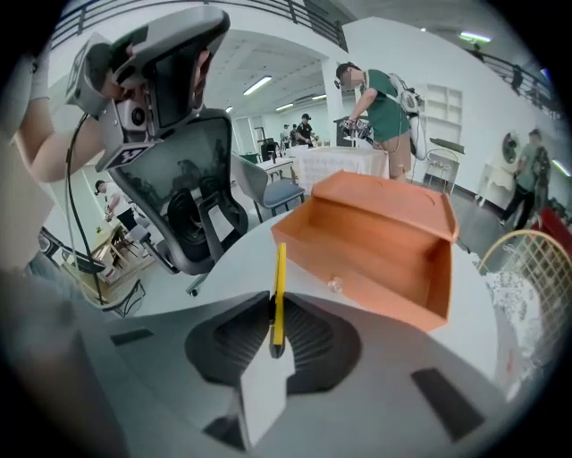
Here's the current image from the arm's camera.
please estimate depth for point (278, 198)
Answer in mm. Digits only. 926
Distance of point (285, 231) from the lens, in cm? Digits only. 22.4
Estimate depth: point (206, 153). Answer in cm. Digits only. 45.6
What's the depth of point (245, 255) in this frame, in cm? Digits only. 24.7
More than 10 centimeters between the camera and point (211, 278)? Yes
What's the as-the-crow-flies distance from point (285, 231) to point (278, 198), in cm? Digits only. 73.9
